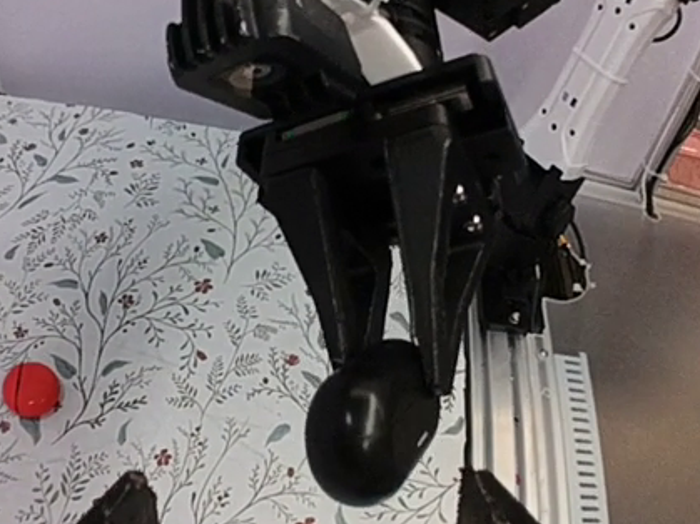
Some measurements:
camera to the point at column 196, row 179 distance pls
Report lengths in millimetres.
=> 638 millimetres
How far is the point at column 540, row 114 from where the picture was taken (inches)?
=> 19.6 inches
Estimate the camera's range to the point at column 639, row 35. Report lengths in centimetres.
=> 40.8 centimetres
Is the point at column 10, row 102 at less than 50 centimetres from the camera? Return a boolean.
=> false
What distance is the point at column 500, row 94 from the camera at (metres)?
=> 0.180 metres
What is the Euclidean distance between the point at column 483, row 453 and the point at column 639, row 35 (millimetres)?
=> 372 millimetres
